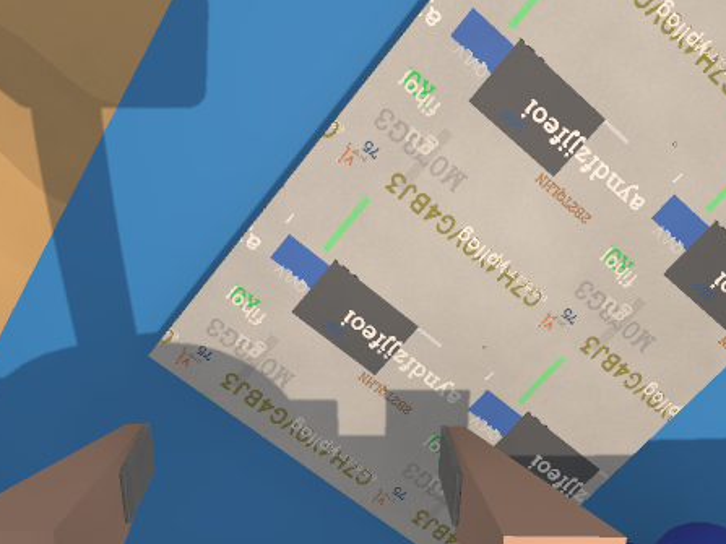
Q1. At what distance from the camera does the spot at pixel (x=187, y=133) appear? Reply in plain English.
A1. It's roughly 6.2 in from the lens.

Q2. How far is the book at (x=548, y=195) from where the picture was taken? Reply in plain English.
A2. Looks like 6.3 in.

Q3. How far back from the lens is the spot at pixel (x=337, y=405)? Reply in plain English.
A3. I'd say 6.8 in.

